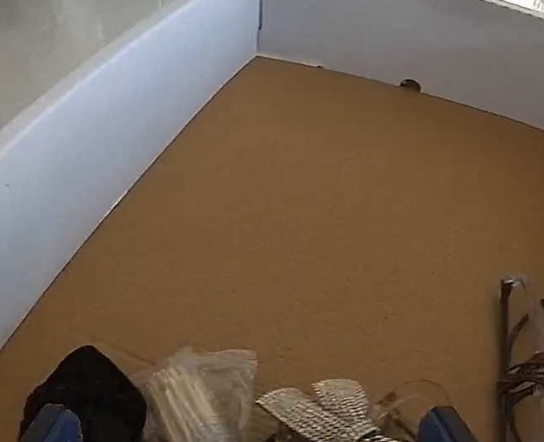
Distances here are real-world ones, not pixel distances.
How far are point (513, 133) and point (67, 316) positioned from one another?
1.138ft

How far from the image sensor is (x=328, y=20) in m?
0.406

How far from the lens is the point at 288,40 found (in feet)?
1.413

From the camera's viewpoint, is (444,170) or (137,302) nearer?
(137,302)

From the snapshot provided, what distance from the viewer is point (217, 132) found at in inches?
14.32

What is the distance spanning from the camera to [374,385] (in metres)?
0.228

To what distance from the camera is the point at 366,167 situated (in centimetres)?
33.9

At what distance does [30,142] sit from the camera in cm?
22.9

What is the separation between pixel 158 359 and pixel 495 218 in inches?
8.68

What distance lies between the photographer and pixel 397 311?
0.847 feet

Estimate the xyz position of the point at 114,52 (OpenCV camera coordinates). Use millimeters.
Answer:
(-89, -98, 276)

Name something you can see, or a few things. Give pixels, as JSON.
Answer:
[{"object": "thin dark hair tie", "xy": [521, 375]}]

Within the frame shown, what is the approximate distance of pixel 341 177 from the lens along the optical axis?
331mm

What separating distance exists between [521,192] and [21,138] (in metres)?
0.308

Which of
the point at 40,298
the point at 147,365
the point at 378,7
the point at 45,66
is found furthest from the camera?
the point at 45,66

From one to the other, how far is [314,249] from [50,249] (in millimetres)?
145

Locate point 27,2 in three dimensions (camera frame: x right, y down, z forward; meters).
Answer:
(-1.178, -1.113, 2.186)

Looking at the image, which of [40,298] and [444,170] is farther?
[444,170]
